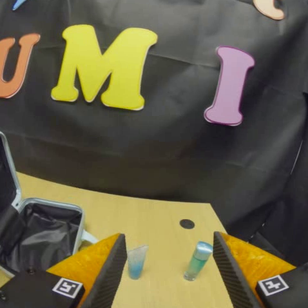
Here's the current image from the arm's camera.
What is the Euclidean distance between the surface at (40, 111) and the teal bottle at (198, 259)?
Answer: 0.781 m
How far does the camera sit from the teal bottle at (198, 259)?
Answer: 0.410 m
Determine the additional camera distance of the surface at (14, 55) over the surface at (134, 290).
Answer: 0.244 m
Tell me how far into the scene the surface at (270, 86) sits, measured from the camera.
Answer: 0.758 m
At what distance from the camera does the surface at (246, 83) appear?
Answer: 0.719 m
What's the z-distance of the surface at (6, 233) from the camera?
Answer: 0.418 m
